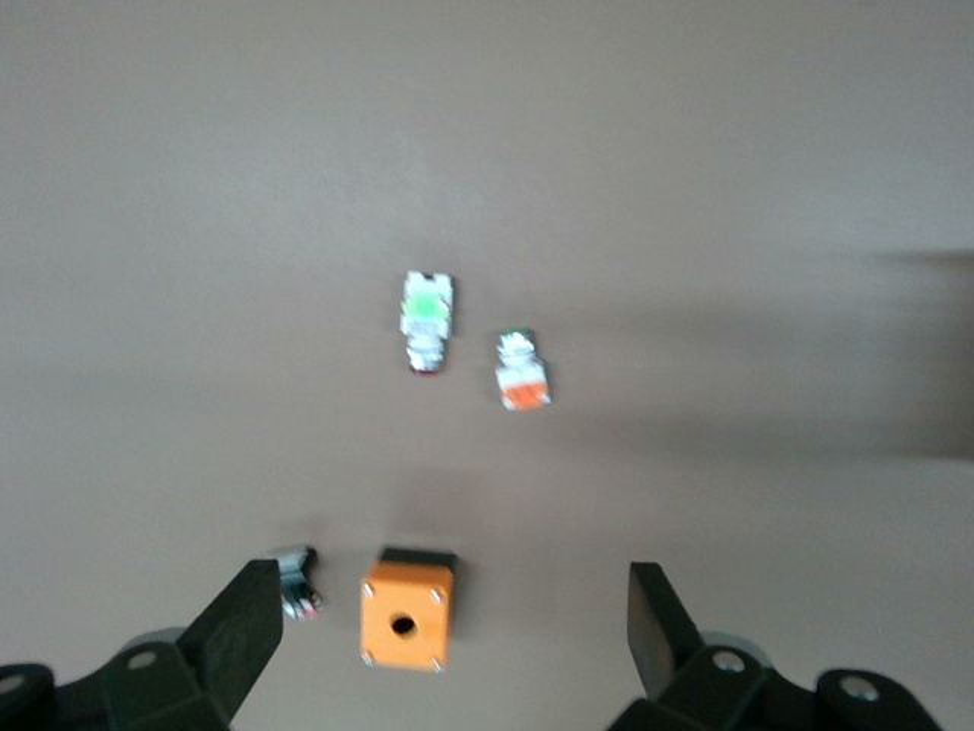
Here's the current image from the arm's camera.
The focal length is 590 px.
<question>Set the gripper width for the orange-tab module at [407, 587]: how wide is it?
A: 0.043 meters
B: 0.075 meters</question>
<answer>B</answer>
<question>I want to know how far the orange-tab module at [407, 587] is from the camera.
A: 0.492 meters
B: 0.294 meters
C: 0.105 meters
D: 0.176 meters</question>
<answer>A</answer>
